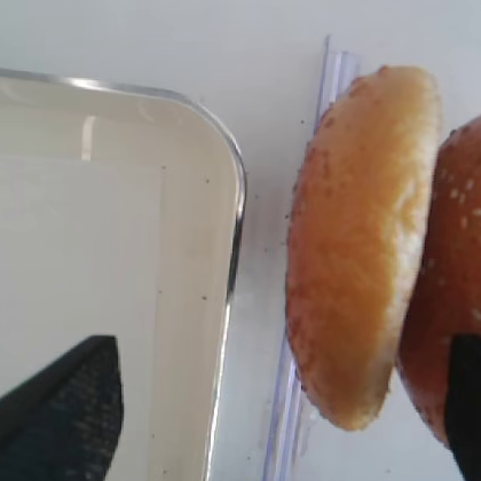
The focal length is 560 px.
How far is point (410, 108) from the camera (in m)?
0.113
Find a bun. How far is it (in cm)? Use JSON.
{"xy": [363, 189], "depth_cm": 10.8}
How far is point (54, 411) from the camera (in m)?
0.090
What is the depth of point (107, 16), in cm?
19.0
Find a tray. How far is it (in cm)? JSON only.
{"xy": [80, 200], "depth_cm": 20.1}
